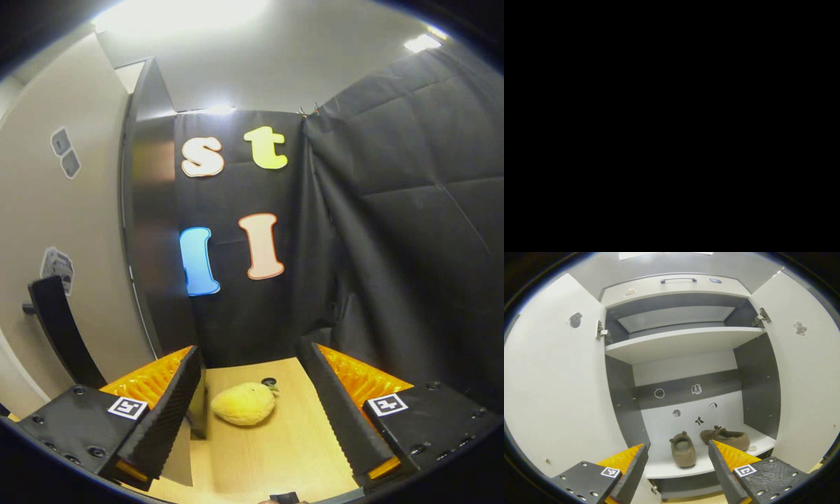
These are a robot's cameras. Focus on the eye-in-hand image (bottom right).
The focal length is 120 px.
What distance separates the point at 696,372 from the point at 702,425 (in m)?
0.295

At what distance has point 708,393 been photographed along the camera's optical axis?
1.807ft

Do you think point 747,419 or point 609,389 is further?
point 747,419

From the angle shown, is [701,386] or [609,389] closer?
[609,389]

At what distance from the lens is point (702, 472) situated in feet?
0.869

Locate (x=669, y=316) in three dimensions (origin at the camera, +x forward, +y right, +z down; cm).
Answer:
(47.0, -1.3, -30.2)

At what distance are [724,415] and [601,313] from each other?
26.90 inches

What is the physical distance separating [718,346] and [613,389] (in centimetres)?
42.2

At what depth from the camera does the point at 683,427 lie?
21.16 inches

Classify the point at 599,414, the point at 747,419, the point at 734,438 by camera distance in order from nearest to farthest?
the point at 599,414
the point at 734,438
the point at 747,419

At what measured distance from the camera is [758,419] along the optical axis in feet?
1.352

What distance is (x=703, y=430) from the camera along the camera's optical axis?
1.619ft

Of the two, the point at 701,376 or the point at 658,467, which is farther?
the point at 701,376

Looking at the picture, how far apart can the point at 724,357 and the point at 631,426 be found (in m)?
0.544

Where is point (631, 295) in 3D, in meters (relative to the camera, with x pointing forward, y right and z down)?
(0.275, -0.123, -0.289)

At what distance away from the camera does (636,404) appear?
50.0 cm

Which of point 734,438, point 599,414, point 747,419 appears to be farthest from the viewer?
point 747,419

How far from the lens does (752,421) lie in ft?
1.495

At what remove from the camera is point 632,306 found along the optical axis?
0.321 meters

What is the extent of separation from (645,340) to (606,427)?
0.251 m

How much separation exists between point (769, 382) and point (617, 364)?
0.533 metres

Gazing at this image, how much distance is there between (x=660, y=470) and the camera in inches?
12.22

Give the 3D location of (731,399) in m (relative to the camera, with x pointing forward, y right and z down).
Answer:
(0.545, 0.298, 0.120)
